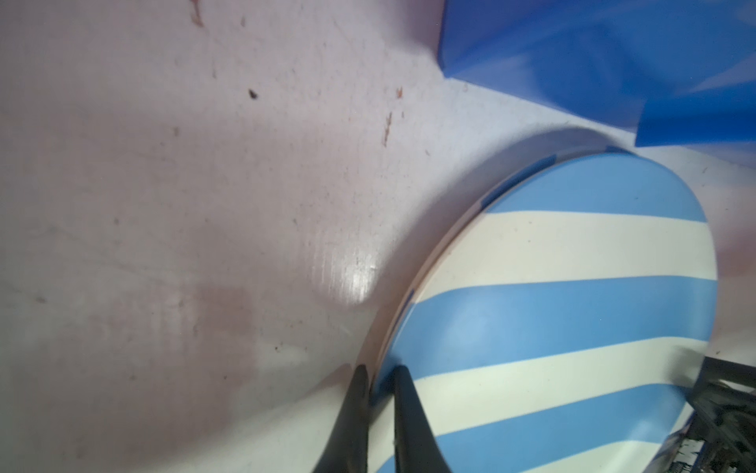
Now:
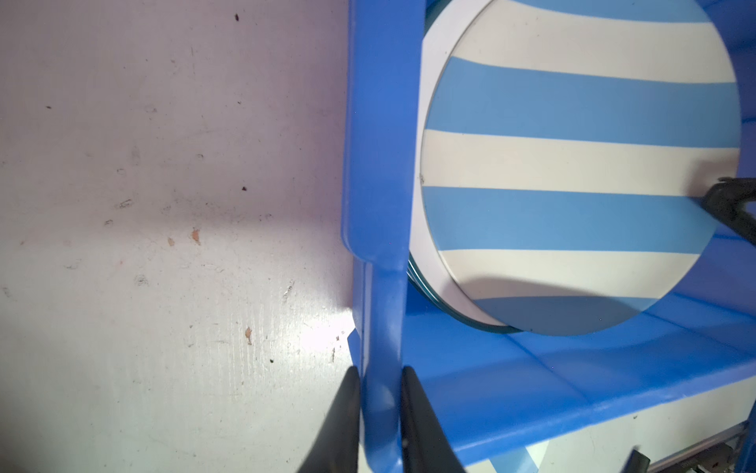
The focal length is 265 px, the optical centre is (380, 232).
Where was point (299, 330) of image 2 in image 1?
[325, 36]
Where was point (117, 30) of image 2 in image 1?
out of view
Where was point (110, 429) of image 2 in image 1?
out of view
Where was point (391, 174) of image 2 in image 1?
moved
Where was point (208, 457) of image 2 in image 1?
[84, 313]
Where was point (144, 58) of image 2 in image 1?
out of view
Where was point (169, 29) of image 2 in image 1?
out of view
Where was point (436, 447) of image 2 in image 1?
on the gripper
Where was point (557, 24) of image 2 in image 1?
out of view
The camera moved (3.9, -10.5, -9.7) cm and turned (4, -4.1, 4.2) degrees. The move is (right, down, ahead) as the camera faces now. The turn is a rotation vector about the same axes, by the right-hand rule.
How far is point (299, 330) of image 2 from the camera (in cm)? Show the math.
In image 1: (325, 36)
Lens distortion: small, but non-square pixels can throw off triangulation
Depth ≈ 17.4 cm
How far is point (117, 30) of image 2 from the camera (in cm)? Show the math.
In image 1: out of view, so can't triangulate
Depth ≈ 12.7 cm
